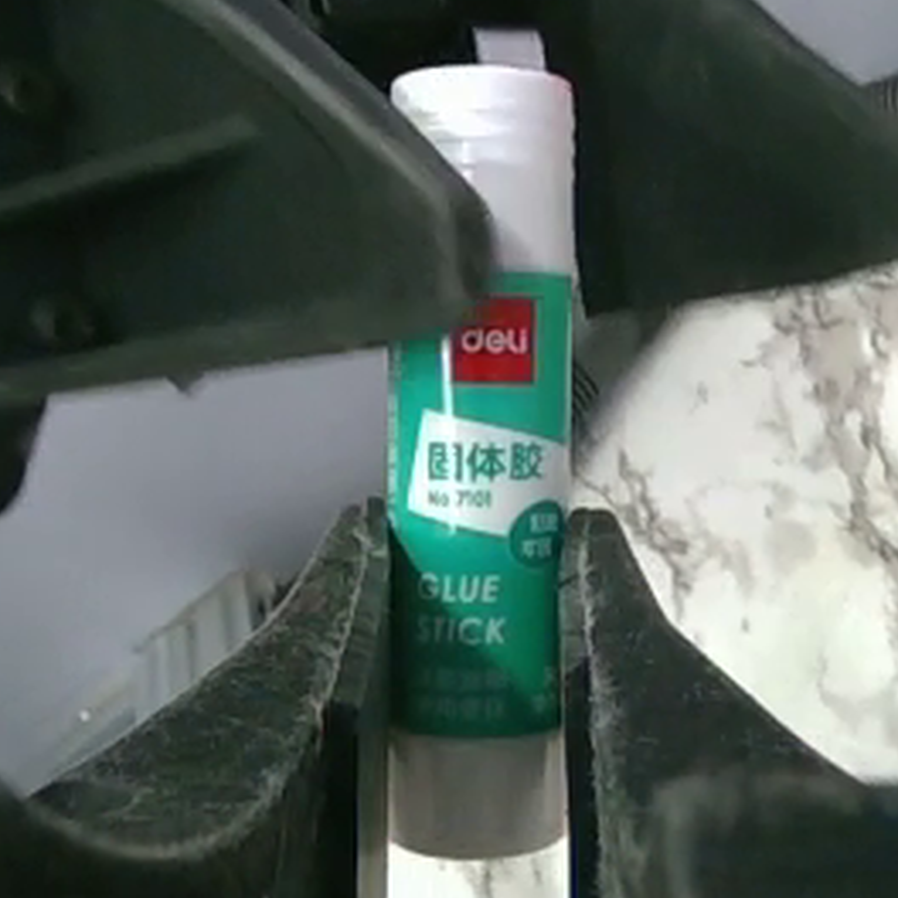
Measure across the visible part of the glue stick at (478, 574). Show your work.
True size: about 7.9 cm
Endpoints: (475, 855), (484, 66)
Size in pixels = sqrt((484 - 475)^2 + (855 - 66)^2) = 789 px
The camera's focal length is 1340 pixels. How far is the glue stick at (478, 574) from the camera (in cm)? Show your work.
Distance = focal length * true size / size in pixels = 1340 * 7.9 / 789 = 13.4 cm
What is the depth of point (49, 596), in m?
0.78
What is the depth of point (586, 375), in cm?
67.3
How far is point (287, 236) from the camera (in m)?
0.14
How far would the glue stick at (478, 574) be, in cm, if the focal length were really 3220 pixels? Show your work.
Distance = focal length * true size / size in pixels = 3220 * 7.9 / 789 = 32.2 cm
